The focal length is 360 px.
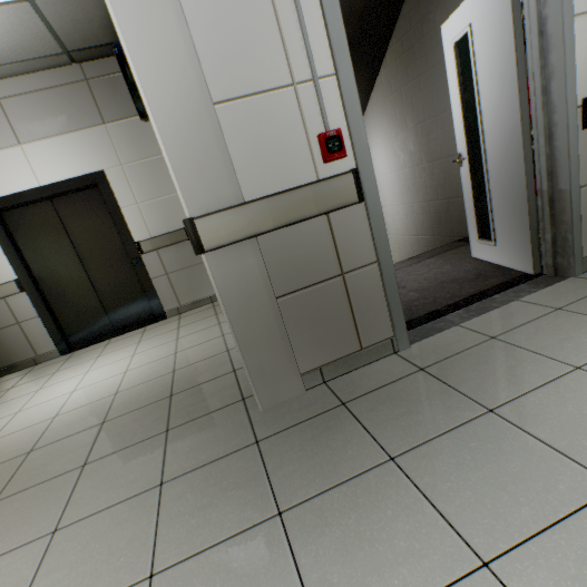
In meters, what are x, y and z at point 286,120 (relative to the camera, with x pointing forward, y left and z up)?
(1.88, 0.03, 0.87)

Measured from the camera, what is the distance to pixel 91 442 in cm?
231

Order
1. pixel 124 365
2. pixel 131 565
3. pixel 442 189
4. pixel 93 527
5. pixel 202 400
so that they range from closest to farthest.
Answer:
pixel 131 565, pixel 93 527, pixel 202 400, pixel 124 365, pixel 442 189

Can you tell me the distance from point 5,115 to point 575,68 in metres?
5.60

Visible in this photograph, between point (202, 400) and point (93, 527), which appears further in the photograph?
point (202, 400)

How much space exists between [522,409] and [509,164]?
2.07 metres

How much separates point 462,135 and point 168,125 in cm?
275

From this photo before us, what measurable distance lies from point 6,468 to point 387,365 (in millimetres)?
2592

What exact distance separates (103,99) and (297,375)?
4535 mm

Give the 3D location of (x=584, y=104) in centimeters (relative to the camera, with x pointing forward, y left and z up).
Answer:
(234, -185, 119)

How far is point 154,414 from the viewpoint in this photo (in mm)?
2429

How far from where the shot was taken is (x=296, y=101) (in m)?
1.88

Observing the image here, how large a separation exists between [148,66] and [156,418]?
2.00 metres

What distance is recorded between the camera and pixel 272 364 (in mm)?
2045

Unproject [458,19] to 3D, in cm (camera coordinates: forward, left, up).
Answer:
(298, -131, 216)

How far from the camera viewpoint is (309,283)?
2.05m

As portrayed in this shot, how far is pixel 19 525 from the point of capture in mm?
1710

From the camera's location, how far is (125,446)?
2.14 metres

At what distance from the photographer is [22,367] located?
4.83 metres

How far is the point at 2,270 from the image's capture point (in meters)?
4.62

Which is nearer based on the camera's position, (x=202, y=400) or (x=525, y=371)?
(x=525, y=371)

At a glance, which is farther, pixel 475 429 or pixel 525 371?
pixel 525 371

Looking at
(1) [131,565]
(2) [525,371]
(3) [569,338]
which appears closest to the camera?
(1) [131,565]
